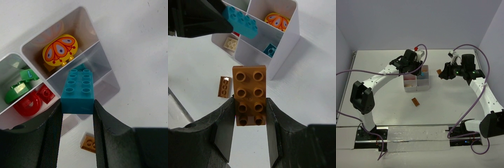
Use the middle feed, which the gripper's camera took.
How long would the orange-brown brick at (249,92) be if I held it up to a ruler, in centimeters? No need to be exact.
Looks like 6 centimeters.

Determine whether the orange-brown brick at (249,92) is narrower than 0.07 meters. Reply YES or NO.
YES.

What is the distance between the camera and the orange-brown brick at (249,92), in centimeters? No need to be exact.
Estimated at 13 centimeters.

